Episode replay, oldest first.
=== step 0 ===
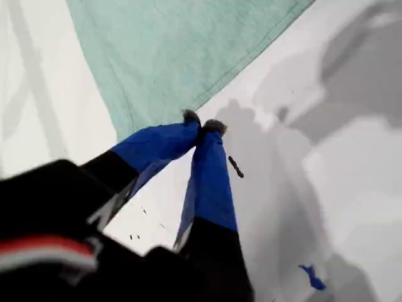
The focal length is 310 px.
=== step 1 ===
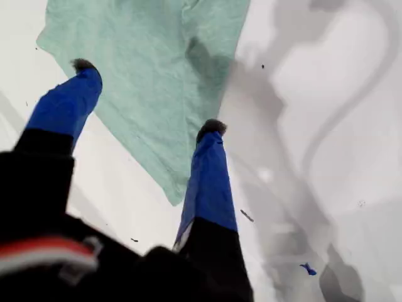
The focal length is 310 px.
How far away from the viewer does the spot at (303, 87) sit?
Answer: around 248 mm
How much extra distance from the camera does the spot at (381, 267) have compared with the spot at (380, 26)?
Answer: around 43 mm
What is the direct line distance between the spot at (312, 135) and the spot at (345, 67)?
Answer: around 57 mm
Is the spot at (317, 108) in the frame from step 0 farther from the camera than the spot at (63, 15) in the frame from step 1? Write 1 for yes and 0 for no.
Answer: 0
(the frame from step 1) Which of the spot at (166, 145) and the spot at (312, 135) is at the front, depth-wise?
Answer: the spot at (312, 135)
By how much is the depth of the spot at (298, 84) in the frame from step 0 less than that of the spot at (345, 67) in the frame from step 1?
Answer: 74 mm
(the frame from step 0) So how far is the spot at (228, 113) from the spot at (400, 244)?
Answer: around 107 mm
